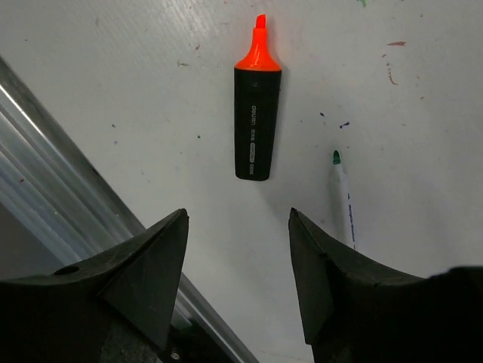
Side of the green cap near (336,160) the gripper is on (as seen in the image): left
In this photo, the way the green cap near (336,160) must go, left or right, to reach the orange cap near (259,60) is left.
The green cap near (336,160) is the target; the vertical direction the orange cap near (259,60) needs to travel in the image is down.
